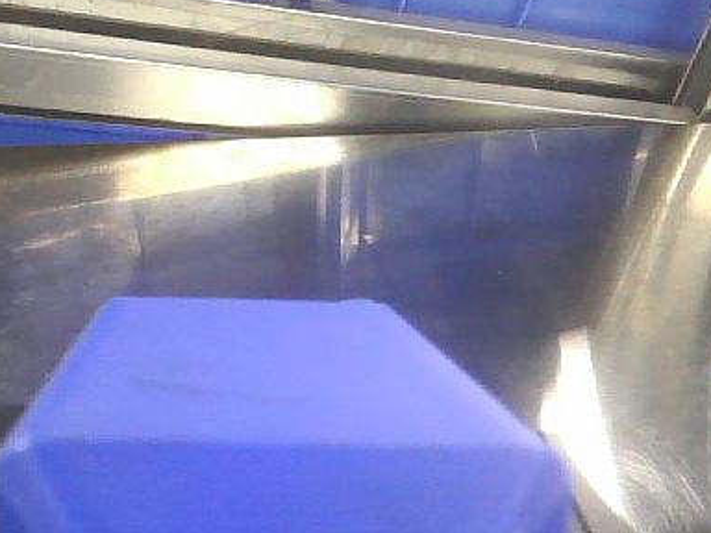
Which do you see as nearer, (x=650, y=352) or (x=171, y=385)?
(x=171, y=385)

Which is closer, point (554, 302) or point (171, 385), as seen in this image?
point (171, 385)

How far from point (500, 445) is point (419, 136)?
583 millimetres

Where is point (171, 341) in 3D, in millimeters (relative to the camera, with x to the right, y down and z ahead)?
(-20, 8, 98)

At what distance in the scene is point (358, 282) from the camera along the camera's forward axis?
1.673 feet

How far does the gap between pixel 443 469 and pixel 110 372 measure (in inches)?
1.33

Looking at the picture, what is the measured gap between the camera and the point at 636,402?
47.8 cm

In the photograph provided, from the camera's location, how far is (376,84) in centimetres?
63.6

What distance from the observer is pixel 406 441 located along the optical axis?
7.3 cm

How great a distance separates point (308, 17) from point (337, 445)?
1.877 feet

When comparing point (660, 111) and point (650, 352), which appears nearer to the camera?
point (650, 352)

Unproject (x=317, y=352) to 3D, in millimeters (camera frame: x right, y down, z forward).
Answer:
(-4, 9, 97)

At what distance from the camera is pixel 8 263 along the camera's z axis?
1.521 feet

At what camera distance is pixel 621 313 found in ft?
1.750

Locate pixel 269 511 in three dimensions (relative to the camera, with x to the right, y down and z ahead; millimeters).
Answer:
(-6, 18, 68)

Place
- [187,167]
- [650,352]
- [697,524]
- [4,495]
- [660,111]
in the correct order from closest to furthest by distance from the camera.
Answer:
[4,495] < [697,524] < [650,352] < [187,167] < [660,111]

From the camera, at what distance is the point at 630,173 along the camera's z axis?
661 millimetres

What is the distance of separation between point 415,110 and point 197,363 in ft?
1.883

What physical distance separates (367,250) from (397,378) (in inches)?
17.47

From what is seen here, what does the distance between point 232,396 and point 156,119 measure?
521mm

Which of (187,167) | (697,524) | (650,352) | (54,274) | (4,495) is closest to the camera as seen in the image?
(4,495)

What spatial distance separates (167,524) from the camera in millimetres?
65

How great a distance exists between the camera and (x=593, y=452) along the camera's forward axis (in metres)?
0.446
